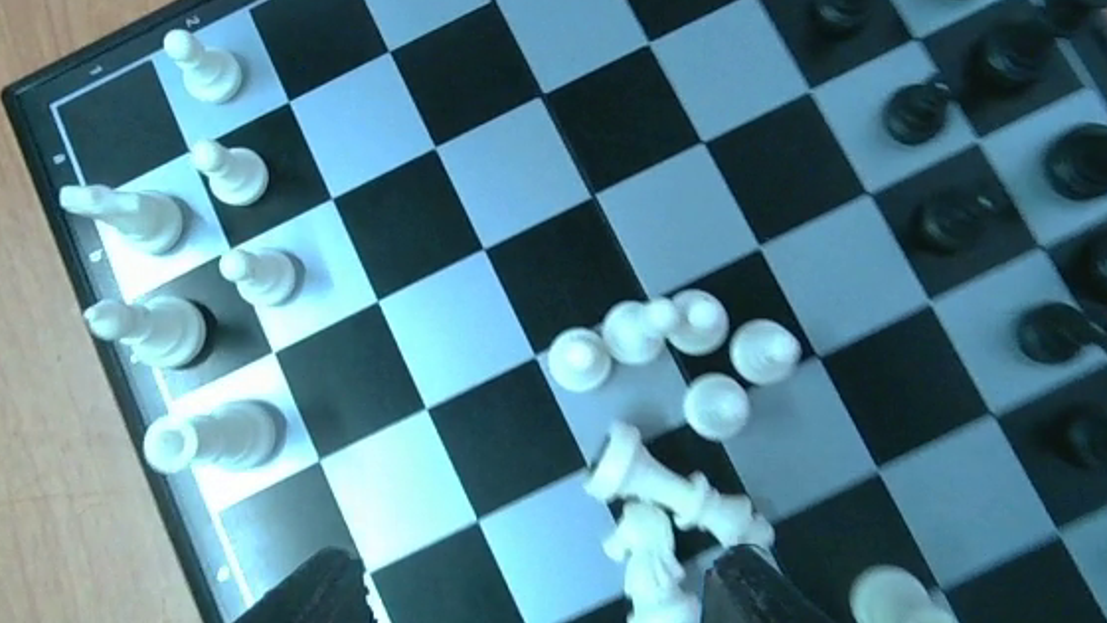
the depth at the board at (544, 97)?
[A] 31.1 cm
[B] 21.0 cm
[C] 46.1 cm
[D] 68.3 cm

[B]

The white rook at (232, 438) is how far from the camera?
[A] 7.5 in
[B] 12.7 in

[A]

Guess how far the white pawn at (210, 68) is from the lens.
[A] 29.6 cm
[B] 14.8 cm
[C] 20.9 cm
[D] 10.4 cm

[C]

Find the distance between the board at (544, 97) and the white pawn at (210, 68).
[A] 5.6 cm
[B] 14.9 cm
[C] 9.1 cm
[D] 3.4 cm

[C]

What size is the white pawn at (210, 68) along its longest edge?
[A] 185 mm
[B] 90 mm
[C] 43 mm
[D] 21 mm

[D]

